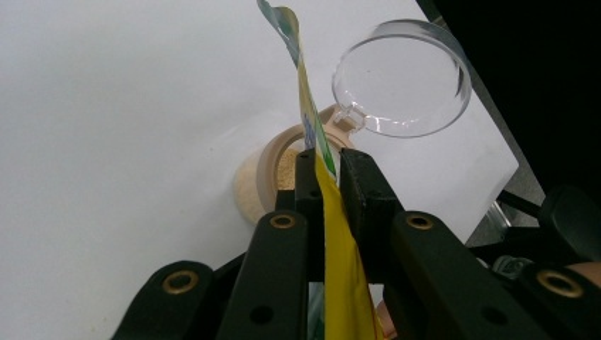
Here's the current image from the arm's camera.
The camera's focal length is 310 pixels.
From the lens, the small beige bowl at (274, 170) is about 8 in away.
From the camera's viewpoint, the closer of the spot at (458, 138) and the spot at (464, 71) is the spot at (464, 71).
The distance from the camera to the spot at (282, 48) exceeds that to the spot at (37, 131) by 4 in.
